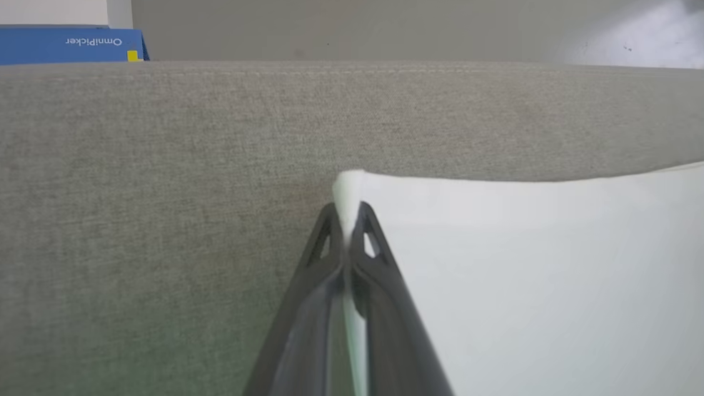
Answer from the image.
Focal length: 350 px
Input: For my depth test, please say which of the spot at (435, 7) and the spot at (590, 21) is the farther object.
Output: spot at (590, 21)
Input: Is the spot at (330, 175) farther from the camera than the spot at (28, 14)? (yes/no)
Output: No
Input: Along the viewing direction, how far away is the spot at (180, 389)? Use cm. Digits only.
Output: 9.3
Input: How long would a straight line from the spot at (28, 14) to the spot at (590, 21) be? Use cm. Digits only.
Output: 100.2
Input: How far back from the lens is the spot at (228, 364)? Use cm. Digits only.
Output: 9.9
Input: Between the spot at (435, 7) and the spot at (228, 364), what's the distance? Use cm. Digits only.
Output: 66.9
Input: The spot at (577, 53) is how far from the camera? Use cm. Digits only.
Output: 76.3
